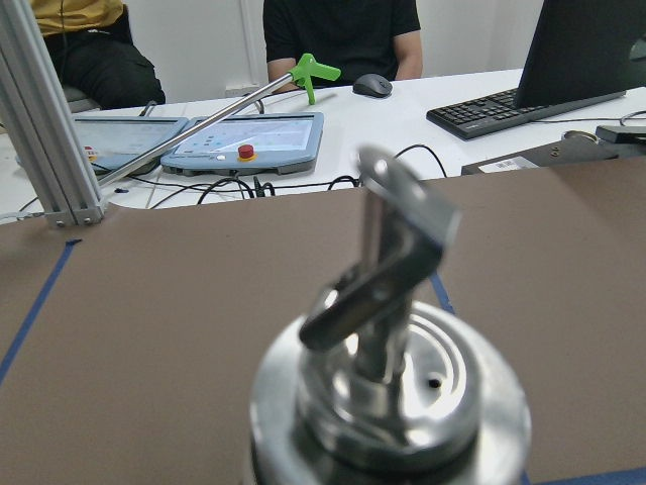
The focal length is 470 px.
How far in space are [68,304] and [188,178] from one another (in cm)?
44.5

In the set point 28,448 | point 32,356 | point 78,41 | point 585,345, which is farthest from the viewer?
point 78,41

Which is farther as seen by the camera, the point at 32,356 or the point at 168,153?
the point at 168,153

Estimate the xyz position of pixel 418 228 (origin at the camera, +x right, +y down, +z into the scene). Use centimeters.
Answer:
(3.3, -0.4, 16.3)

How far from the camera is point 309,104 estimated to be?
45.03 inches

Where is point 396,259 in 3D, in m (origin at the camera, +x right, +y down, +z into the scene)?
(0.026, 0.007, 0.171)

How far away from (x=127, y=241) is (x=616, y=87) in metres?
0.754

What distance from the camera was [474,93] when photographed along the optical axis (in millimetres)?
1140

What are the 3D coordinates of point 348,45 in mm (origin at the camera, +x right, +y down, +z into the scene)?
(75, -594, 1422)

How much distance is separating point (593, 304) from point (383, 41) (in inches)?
47.43

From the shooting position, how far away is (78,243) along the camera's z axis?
21.72 inches

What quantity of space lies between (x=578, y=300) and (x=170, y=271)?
0.406 meters

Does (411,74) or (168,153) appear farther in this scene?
(411,74)

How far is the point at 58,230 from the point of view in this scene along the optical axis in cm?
57.0

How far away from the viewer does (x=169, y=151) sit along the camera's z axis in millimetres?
918

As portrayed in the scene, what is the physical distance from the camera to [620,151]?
0.771 m

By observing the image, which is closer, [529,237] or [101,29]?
[529,237]

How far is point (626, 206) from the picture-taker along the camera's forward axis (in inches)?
21.38

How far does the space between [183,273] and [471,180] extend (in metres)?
0.380

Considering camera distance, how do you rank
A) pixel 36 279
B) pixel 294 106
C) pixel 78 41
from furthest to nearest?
1. pixel 78 41
2. pixel 294 106
3. pixel 36 279

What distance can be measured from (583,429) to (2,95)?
23.74 inches

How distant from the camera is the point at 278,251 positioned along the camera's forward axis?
0.518 meters

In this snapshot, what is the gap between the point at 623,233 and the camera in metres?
0.504
